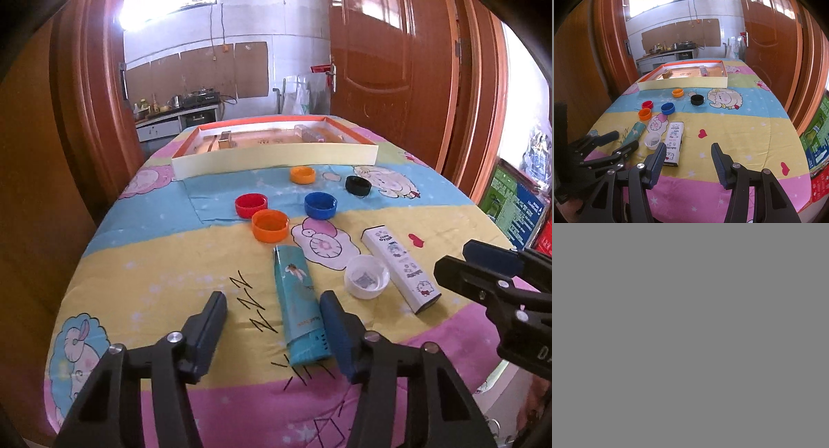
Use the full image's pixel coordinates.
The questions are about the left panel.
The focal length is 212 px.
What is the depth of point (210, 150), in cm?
34.2
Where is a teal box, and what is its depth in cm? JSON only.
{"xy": [299, 307], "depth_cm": 11.0}
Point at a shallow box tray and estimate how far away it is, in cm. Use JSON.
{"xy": [276, 159], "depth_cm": 26.6}
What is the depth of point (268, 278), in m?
0.14
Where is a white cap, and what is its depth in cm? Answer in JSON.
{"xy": [366, 277], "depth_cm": 13.6}
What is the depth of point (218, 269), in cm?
14.6
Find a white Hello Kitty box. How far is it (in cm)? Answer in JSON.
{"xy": [400, 263], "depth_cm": 13.1}
